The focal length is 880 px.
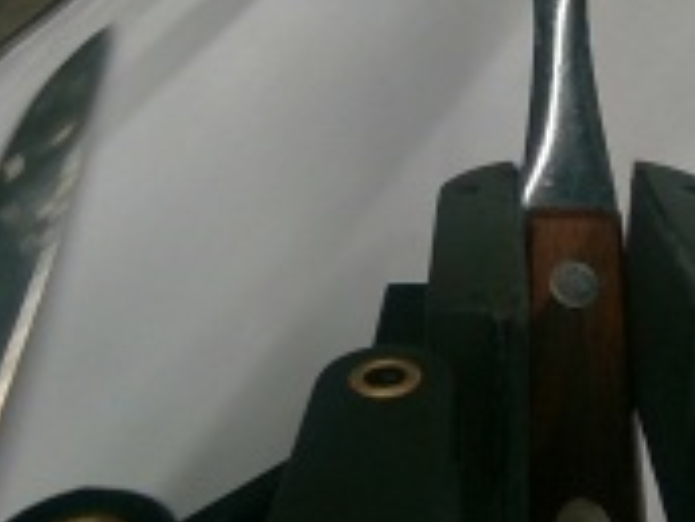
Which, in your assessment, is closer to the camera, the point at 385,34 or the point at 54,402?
the point at 54,402

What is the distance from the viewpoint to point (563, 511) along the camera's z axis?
0.277ft

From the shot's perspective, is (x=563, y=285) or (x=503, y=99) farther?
(x=503, y=99)

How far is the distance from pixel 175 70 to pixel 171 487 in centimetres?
8.4

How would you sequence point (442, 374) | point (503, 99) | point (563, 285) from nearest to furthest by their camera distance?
point (442, 374), point (563, 285), point (503, 99)

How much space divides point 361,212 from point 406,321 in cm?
8.7

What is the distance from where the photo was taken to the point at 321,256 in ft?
0.543

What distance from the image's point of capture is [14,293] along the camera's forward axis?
166mm

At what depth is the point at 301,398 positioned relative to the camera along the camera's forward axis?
154mm

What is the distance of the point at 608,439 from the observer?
0.086m

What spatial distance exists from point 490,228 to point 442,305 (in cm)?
1.5

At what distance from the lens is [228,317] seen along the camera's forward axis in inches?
6.36

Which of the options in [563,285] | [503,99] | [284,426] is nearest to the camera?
[563,285]

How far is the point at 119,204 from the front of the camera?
173 millimetres

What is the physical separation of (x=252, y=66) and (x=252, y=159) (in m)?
0.023

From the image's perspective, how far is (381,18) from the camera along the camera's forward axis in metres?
0.190

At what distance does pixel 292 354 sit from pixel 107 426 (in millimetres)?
32

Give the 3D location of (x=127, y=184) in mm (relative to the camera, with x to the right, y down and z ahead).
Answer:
(-41, -15, 175)

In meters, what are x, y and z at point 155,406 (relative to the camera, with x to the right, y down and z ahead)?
(-0.031, 0.024, 0.155)

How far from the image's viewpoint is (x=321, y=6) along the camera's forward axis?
0.192 metres

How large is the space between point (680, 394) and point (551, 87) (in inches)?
2.02

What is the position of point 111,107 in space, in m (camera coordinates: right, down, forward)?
(-0.046, -0.031, 0.183)
